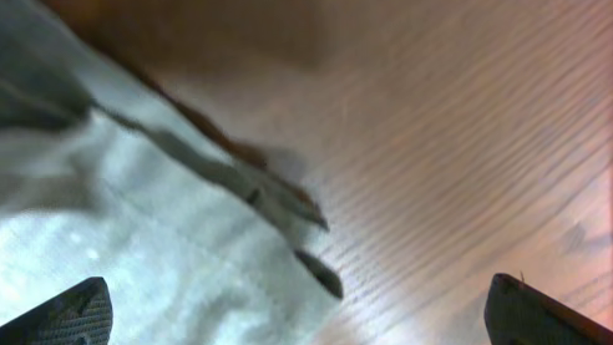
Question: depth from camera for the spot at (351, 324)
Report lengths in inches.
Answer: 7.0 in

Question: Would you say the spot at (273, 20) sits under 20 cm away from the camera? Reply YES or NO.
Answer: YES

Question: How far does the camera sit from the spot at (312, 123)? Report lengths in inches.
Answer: 5.3 in

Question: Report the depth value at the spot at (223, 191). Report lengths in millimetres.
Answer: 133 mm

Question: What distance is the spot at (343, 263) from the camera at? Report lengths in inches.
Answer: 6.4 in

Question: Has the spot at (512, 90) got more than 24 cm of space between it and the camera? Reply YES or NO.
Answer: NO

